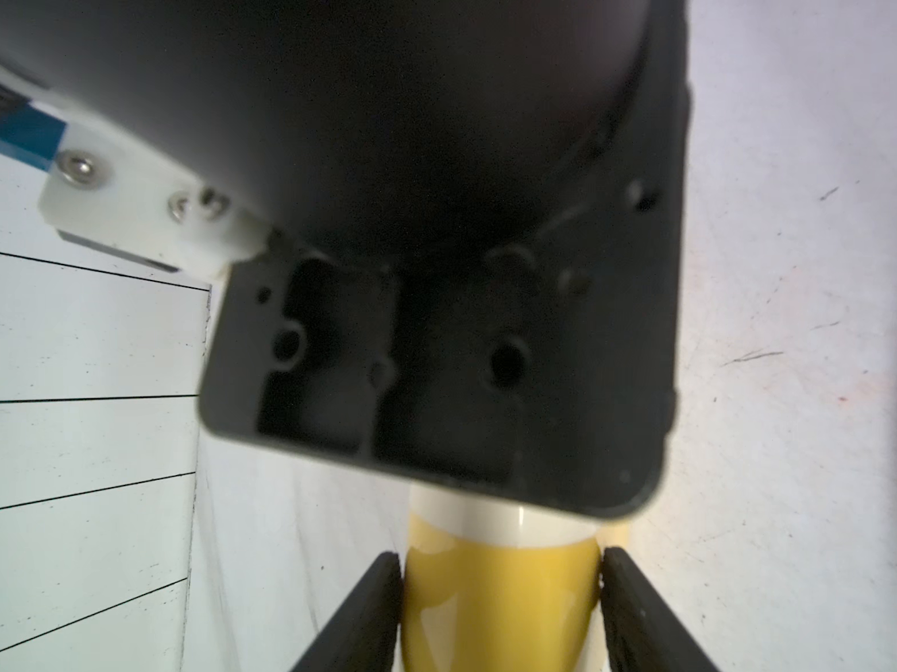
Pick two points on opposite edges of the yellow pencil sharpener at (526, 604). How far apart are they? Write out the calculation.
Physical size ≈ 4.2 cm
Endpoints: (405, 584), (599, 617)
Size in the image = √((599 - 405)² + (617 - 584)²) = 197 px
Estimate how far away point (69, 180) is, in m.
0.08
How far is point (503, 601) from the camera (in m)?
0.07
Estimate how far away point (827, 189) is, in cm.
11.5
